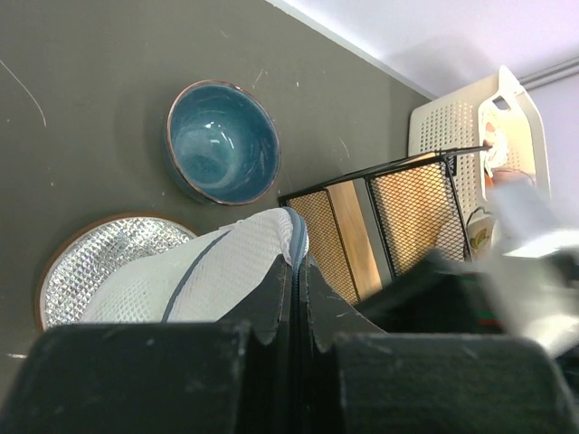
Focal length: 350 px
What's the distance from my viewpoint to the spot at <472, 237> in millimetres?
Answer:
401
How far from the spot at <472, 237> is the spot at <460, 295> in millimetres?
Answer:
249
Can you tell how far the spot at <100, 278> is from the camera in millimetres?
Answer:
328
